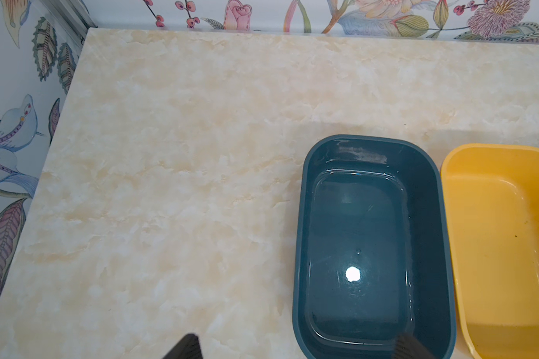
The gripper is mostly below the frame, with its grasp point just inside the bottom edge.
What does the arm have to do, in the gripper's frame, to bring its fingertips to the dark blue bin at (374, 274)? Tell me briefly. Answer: It's 9.5 centimeters right, 14.0 centimeters down and 19.6 centimeters forward.
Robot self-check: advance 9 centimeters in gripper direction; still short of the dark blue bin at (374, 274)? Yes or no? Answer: yes
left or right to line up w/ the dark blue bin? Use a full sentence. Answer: Relative to the end effector, the dark blue bin falls on the right.
